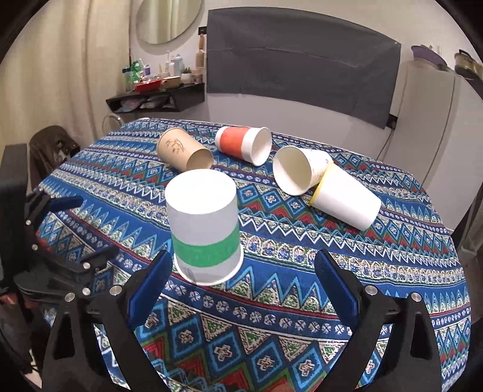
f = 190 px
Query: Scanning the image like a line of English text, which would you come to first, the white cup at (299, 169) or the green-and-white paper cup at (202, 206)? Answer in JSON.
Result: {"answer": "the green-and-white paper cup"}
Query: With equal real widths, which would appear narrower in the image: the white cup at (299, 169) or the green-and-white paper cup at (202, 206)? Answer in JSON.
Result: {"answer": "the white cup"}
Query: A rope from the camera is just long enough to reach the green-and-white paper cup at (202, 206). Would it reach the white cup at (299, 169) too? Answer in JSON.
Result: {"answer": "no"}
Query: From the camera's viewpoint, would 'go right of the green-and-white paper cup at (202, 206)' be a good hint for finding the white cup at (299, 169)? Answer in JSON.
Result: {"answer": "yes"}
